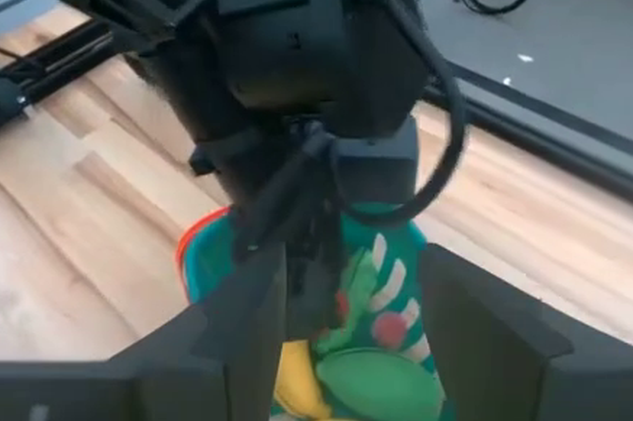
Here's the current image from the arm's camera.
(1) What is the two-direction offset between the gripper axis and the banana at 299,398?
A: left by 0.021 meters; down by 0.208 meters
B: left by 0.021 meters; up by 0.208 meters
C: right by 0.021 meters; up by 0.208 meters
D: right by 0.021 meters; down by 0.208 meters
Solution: A
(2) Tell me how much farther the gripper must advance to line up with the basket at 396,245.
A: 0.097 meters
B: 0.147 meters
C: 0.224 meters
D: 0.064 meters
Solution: C
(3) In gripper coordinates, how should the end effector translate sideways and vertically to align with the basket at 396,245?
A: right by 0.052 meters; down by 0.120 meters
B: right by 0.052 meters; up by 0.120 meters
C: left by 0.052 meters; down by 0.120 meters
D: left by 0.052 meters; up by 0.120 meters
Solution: A
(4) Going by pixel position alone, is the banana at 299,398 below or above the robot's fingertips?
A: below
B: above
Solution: A
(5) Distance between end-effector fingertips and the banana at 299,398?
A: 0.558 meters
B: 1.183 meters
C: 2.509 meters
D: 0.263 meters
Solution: D
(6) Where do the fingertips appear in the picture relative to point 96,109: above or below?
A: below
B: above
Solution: A
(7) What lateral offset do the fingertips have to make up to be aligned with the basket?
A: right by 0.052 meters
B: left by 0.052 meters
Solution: A
